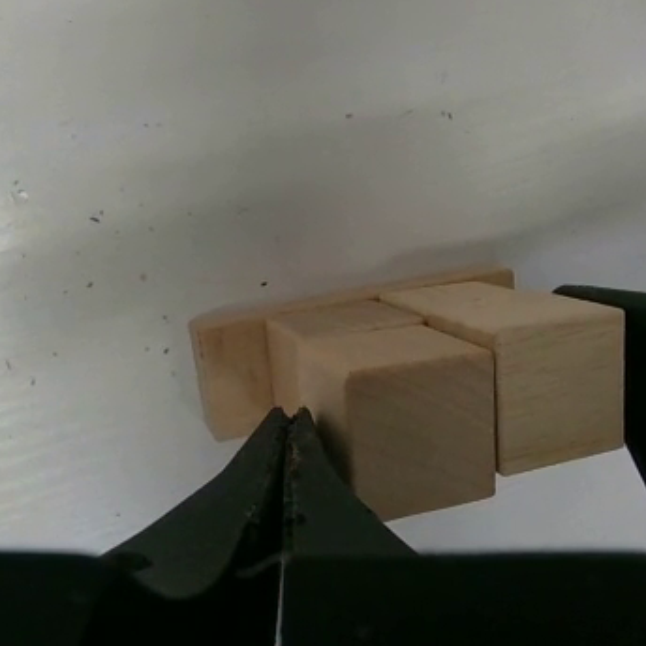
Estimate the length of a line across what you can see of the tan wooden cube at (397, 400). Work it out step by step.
Actual span ≈ 3.7 cm
Endpoints: (390, 330), (409, 513)
Span in the image = √((409 − 390)² + (513 − 330)²) = 184 px
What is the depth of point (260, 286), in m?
0.197
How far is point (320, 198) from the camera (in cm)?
19.8
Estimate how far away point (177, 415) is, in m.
0.196
